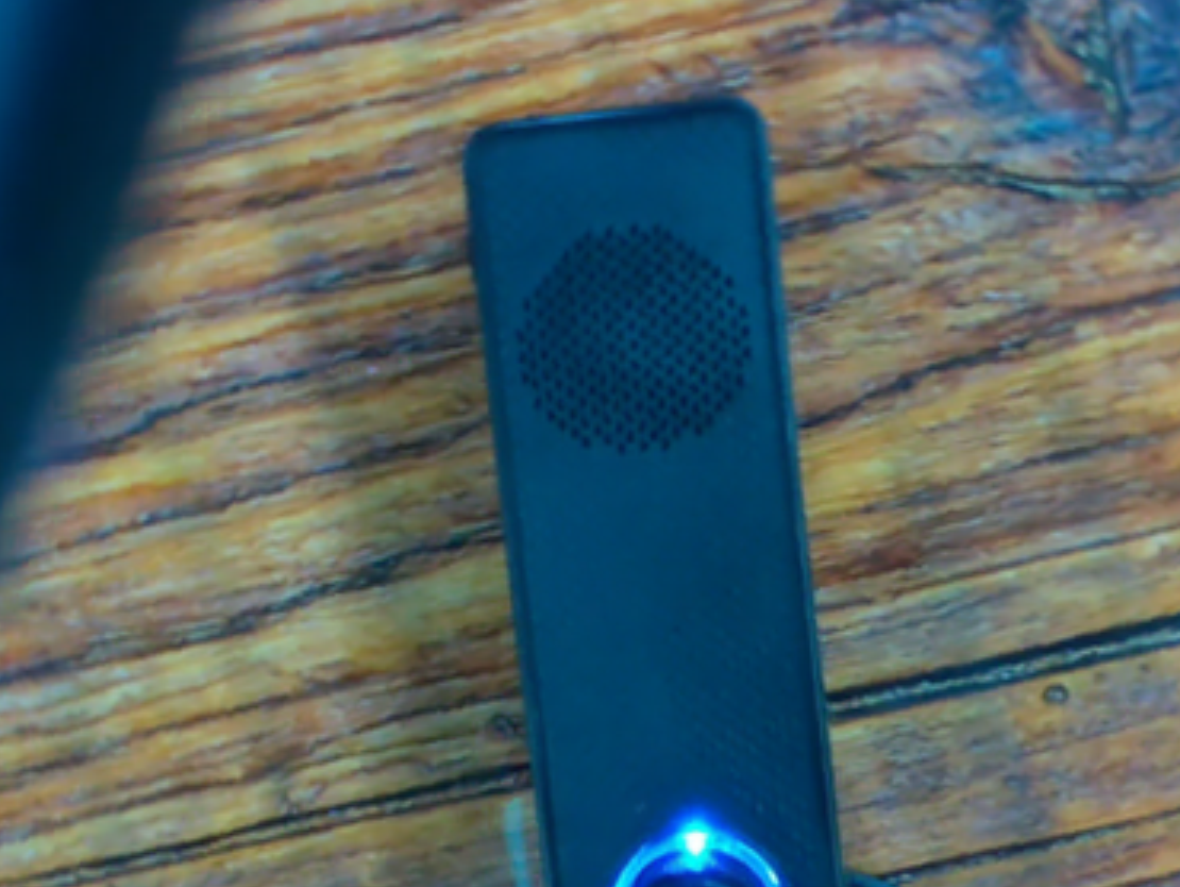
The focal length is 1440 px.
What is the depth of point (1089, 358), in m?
0.34
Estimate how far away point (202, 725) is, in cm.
33.5
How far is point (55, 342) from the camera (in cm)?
32.8
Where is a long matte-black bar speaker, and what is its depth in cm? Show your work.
Pixel: (623, 215)
Edge pixels: (611, 114), (683, 825)
Size in the image = √((683 − 611)² + (825 − 114)²) = 715 px
Real size ≈ 13.9 cm
Distance = focal length × real size / size in the image = 1440 × 13.9 / 715 = 28.0 cm
